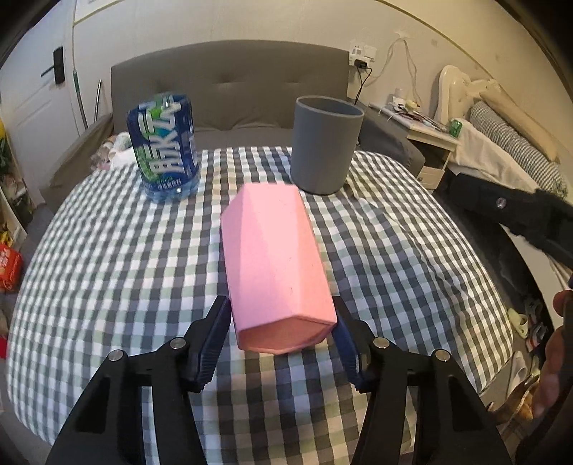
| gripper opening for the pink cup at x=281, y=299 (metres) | 0.048 |
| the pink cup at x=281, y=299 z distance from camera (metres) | 0.093 |
